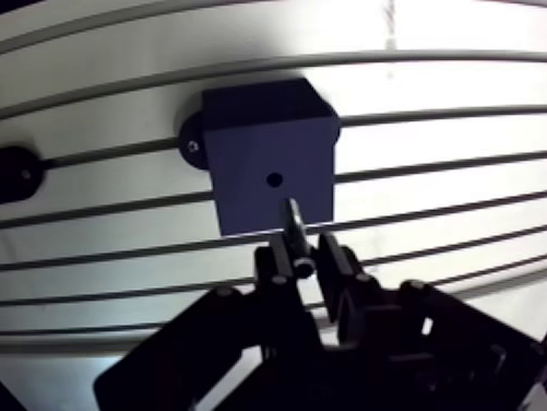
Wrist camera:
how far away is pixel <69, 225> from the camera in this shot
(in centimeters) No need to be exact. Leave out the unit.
33
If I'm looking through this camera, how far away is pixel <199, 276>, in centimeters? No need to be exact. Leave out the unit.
38
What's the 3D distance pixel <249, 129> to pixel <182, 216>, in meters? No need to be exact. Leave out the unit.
0.14
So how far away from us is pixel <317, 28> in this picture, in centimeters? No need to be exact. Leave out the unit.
27
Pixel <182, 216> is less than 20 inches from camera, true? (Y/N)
Y
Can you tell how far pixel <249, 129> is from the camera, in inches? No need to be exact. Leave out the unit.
9
